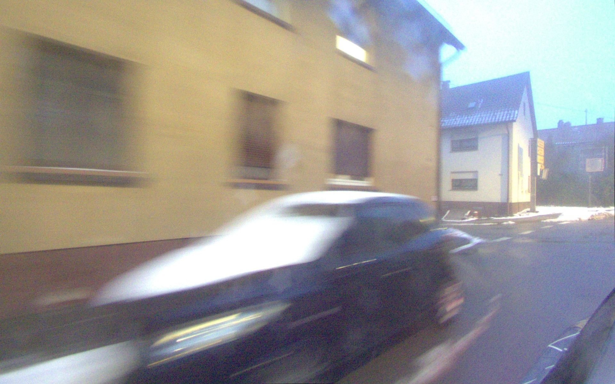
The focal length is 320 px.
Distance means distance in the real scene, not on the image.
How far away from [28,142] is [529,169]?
1137 inches

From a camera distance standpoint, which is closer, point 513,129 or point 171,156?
point 171,156

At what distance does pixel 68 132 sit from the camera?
3950mm

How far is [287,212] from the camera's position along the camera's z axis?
3.27 m

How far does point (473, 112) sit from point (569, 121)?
2325 cm

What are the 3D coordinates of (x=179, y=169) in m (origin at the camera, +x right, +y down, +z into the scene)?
(-1.83, -0.27, 4.71)

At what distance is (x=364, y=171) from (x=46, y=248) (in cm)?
651

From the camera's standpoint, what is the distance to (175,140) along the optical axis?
15.4 ft

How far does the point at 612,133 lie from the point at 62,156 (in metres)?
40.2

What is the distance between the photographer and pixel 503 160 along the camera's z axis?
21112 mm

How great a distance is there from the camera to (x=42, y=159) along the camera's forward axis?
376cm

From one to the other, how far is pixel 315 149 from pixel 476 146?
19.6 metres

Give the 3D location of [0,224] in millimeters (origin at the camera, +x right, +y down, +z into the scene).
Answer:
(-3193, 368, 3355)

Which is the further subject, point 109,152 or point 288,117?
point 288,117

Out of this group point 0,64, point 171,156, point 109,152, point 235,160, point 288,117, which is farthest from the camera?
point 288,117

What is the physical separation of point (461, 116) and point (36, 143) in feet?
80.8

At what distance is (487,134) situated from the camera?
71.5ft

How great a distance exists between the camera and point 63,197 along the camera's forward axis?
375cm

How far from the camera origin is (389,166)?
8686 mm

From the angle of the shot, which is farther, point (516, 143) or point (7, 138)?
point (516, 143)

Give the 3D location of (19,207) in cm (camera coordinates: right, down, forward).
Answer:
(-309, 20, 346)

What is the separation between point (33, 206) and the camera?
3.56m

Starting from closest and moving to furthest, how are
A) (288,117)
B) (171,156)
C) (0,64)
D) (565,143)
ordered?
(0,64)
(171,156)
(288,117)
(565,143)
